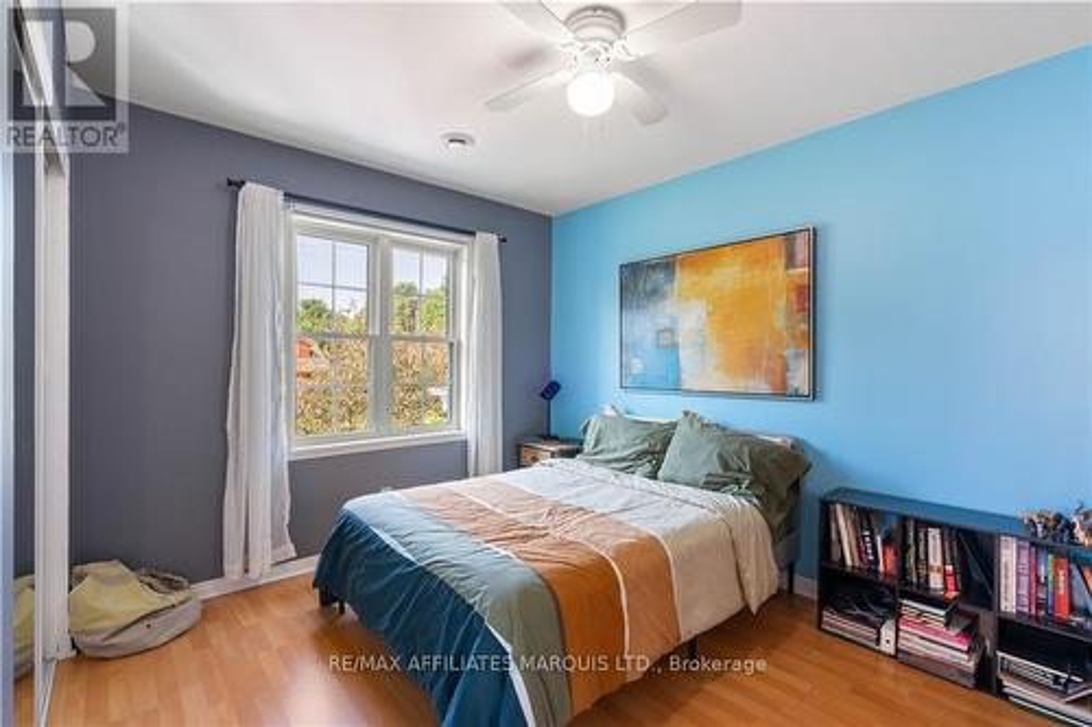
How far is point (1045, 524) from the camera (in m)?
1.957
